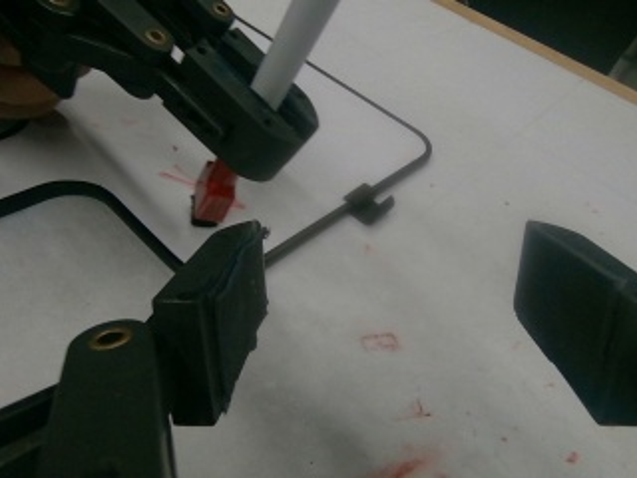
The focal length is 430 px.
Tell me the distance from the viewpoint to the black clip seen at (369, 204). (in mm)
205mm.
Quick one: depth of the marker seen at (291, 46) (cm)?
11.8cm.
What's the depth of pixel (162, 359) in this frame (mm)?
66mm.
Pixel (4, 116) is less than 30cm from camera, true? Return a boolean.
True
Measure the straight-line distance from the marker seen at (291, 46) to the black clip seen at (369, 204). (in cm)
9.9cm.
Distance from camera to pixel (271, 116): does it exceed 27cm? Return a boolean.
False
